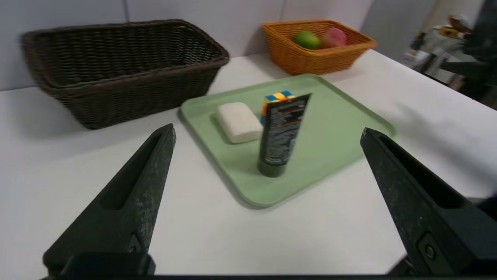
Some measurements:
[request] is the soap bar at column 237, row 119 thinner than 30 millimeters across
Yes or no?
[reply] No
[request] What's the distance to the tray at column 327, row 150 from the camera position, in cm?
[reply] 45 centimeters.
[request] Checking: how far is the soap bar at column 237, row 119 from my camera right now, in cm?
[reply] 43 centimeters from the camera.
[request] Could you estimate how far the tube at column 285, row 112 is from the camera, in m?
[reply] Approximately 0.33 meters.
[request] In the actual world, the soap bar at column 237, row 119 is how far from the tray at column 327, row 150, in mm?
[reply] The distance is about 170 millimeters.
